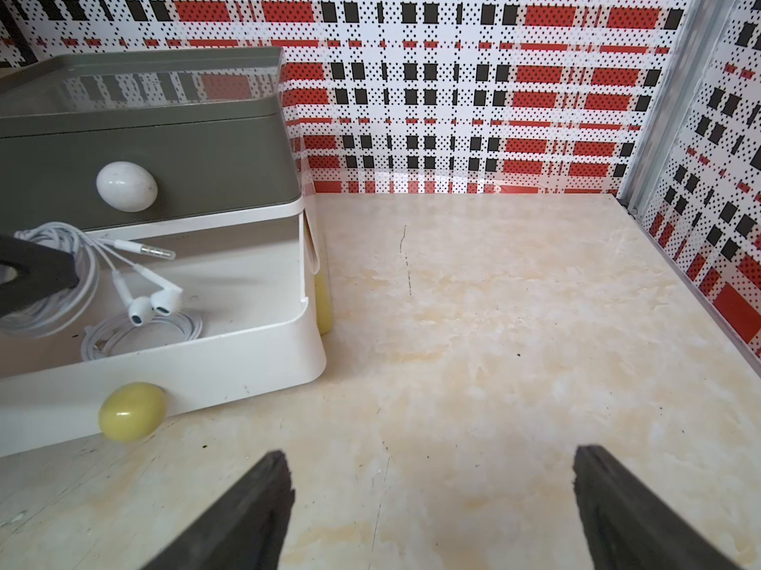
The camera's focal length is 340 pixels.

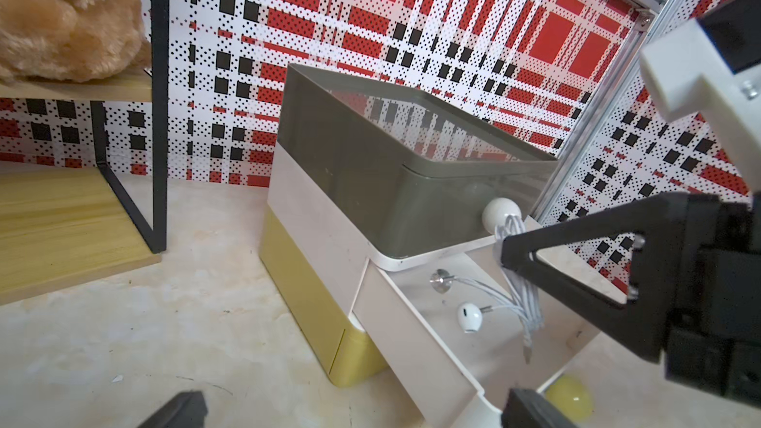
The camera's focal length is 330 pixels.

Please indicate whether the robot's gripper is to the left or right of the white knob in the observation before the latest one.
right
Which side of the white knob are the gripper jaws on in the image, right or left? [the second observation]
left
